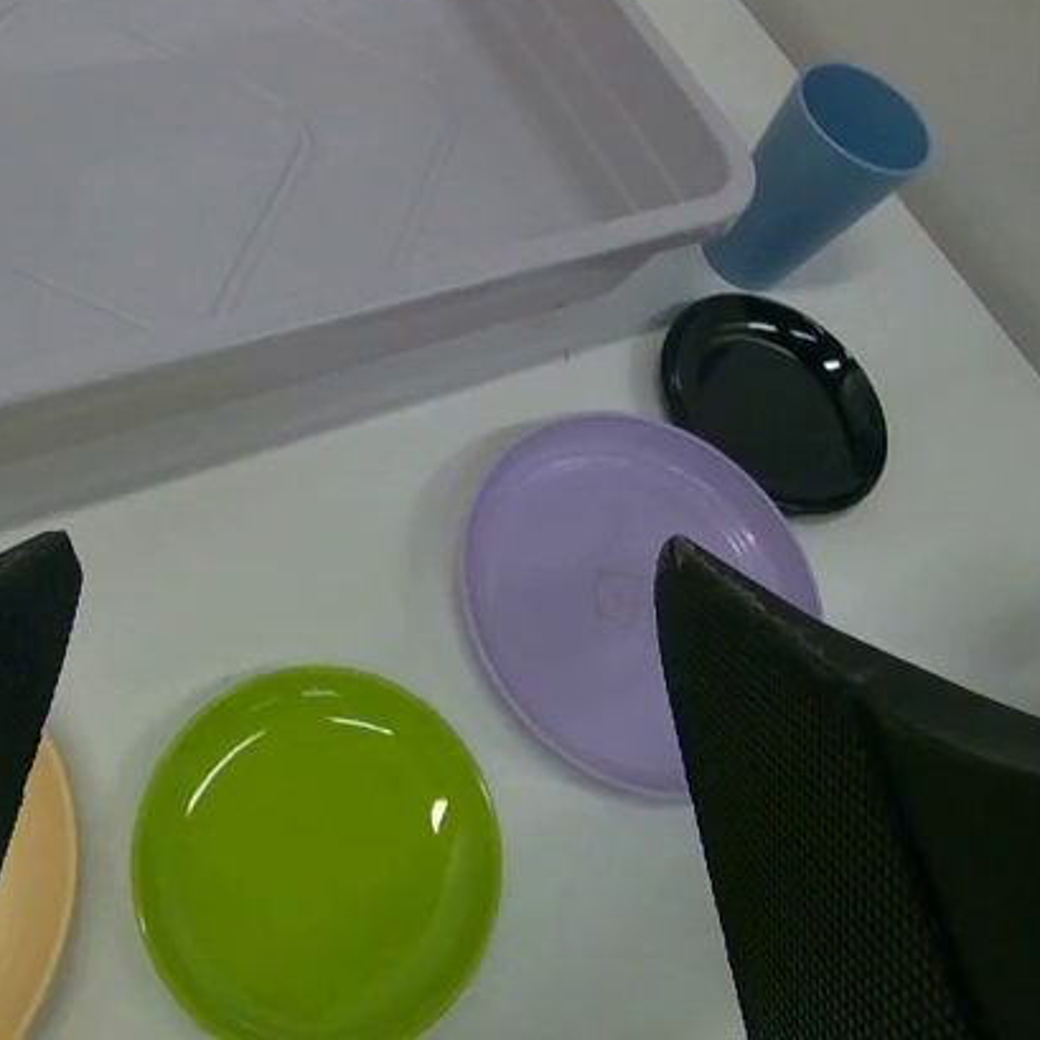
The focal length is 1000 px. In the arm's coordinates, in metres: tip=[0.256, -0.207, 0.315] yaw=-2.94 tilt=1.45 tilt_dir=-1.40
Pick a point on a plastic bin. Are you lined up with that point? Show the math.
Plastic bin: at (222, 367)
Where the gripper would land if lowered straight down: (162, 864)
Gap right in the image ≈ -0.009 m (measured in the arm's xy plane; from this camera angle, the point appears right of the landing spot)
Gap up in the image ≈ 0.171 m
Image right, in the arm's axes = (cos(yaw), sin(yaw)) = (cos(-2.94), sin(-2.94)) = (-0.980, -0.200)
Image up, in the arm's axes = (-sin(yaw), cos(yaw)) = (0.200, -0.980)
Move = gap right × image right + gap up × image up = -0.009 × (-0.980, -0.200) + 0.171 × (0.200, -0.980) = (0.043, -0.166) m
Goal = tip + move = (0.256, -0.207) + (0.043, -0.166) = (0.299, -0.373) m
Length of the move = √(0.043² + (-0.166)²) = 0.171 m
Lined up (within 0.02 m)? 0.171 ≥ 0.02, so no
